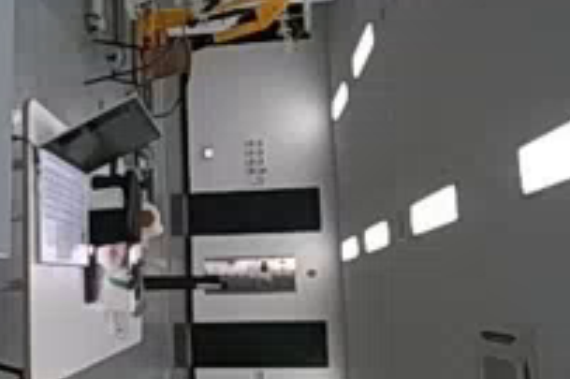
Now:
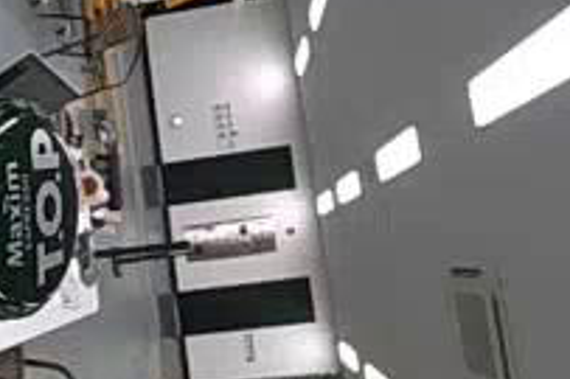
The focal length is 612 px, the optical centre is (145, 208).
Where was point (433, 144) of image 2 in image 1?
[473, 204]
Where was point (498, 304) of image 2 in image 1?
[530, 374]
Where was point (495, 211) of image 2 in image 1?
[534, 280]
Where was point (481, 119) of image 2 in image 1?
[528, 186]
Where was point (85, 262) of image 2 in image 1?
[137, 294]
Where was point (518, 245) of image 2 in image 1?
[555, 317]
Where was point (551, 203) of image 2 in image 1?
out of view
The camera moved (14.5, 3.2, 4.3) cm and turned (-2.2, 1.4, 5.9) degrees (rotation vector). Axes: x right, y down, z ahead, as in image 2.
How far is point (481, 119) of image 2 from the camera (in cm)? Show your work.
Match in image 1: (528, 186)
Lens distortion: small
With the camera's turn undone = (528, 186) rotated by (2.2, -1.4, -5.9) degrees = (503, 125)
Disparity in x = 503 - 481 = 22 px
Pixels from centre = 503 - 145 = 358 px
Depth = (focal length × move right - pixels from centre × move ahead) / disparity = (612 × 14.5 - 358 × 4.3) / 22 = (8874 - 1539.4) / 22 = 7334.6 / 22 = 333.4 cm
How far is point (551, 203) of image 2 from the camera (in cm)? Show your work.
Match in image 1: out of view, so can't triangulate
Depth ≈ 272.4 cm
